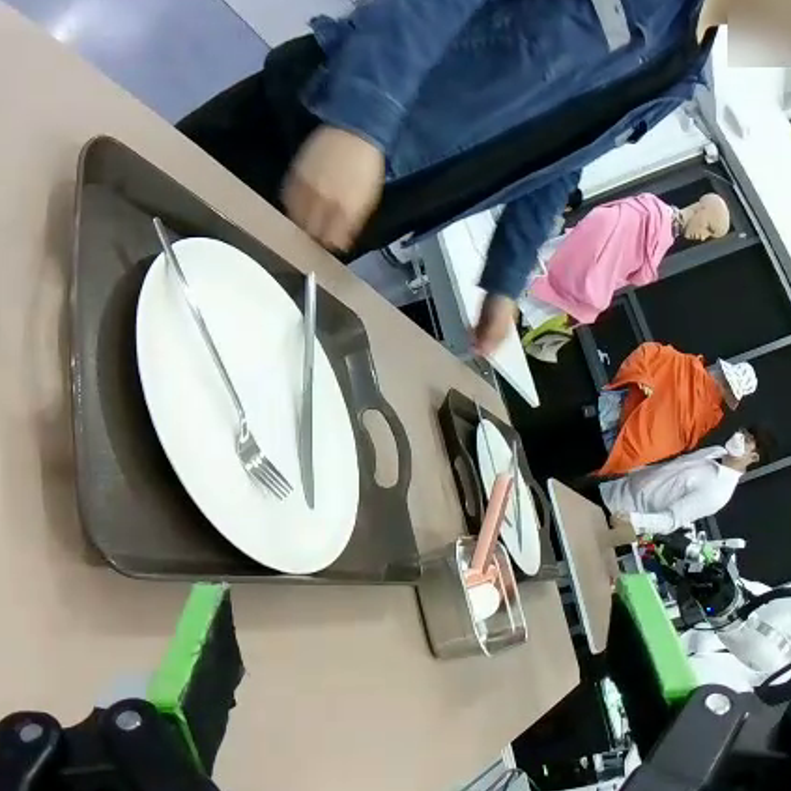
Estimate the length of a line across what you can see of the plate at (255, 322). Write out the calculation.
True size: about 24.8 cm
Edge pixels: (176, 242), (317, 570)
Apparent size = sqrt((317 - 176)^2 + (570 - 242)^2) = 357 px
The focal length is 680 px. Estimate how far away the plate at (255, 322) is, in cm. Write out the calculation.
Depth = focal length * true size / apparent size = 680 * 24.8 / 357 = 47.2 cm
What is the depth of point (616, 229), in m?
2.506
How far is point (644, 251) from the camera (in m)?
2.556
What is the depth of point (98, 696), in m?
0.280
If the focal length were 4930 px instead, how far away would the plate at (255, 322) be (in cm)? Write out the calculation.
Depth = focal length * true size / apparent size = 4930 * 24.8 / 357 = 342.5 cm
